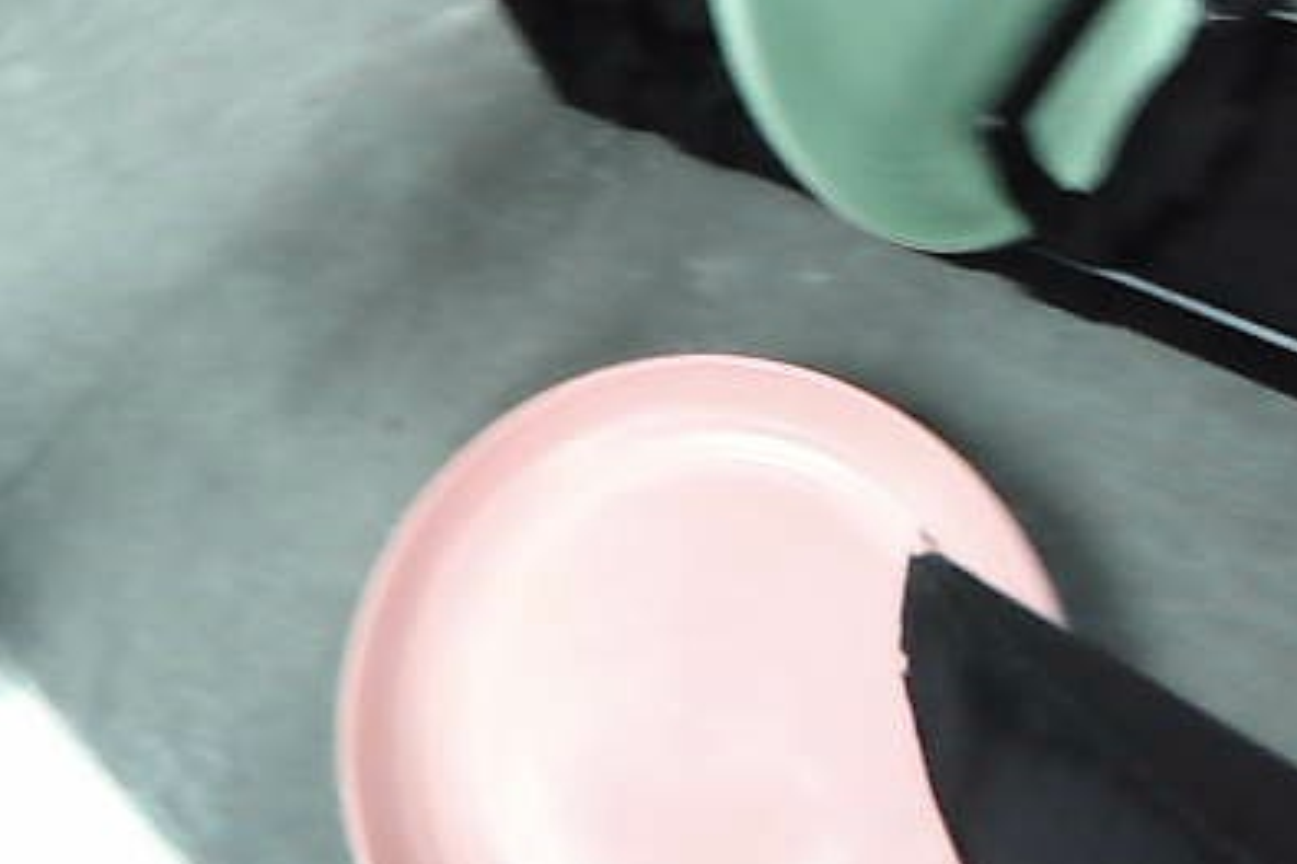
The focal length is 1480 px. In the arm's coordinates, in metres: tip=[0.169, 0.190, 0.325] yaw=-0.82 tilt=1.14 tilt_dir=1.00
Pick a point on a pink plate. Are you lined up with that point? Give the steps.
Pink plate: pixel (638, 813)
Going straight down, the gripper lands: below the image
Offset right in the image ≈ -0.091 m
Offset up in the image ≈ 0.092 m
Image right, in the arm's axes = (cos(yaw), sin(yaw)) = (cos(-0.82), sin(-0.82)) = (0.682, -0.731)
Image up, in the arm's axes = (-sin(yaw), cos(yaw)) = (0.731, 0.682)
Move = offset right × image right + offset up × image up = -0.091 × (0.682, -0.731) + 0.092 × (0.731, 0.682) = (0.005, 0.129) m
New position = tip + move = (0.169, 0.190) + (0.005, 0.129) = (0.174, 0.319) m
Length of the move = √(0.005² + 0.129²) = 0.129 m
Lined up (within 0.02 m)? 0.129 ≥ 0.02, so no
